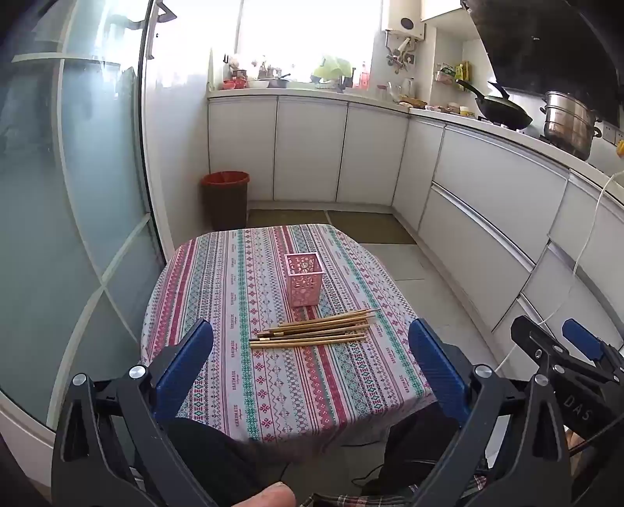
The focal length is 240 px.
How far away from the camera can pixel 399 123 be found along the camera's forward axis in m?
1.259

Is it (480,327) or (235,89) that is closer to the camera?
(480,327)

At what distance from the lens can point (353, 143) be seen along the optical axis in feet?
4.340

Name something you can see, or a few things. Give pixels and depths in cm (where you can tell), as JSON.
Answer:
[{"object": "striped patterned cloth", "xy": [233, 312], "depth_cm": 51.1}, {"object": "pink perforated square holder", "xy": [304, 283], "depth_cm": 50.7}, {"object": "red liner", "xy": [226, 177]}, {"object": "frosted glass door", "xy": [58, 195]}]

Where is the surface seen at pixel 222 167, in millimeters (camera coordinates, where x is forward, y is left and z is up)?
(1313, 540, 527)

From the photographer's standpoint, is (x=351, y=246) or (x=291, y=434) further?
(x=351, y=246)

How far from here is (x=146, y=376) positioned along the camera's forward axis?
0.064 m

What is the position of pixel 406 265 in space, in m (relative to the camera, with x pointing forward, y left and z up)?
(1.179, -0.484, -0.049)

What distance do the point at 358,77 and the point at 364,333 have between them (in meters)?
1.926

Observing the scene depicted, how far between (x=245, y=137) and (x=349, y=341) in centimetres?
122.8

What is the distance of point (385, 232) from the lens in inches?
56.76

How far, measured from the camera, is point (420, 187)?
1230 millimetres

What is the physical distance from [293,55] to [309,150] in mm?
968

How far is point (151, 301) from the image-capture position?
445 millimetres

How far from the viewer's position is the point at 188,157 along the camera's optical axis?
0.923m

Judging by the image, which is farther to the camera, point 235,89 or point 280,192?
point 280,192

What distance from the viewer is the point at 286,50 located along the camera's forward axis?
4.513 ft

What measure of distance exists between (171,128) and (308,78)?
1351mm
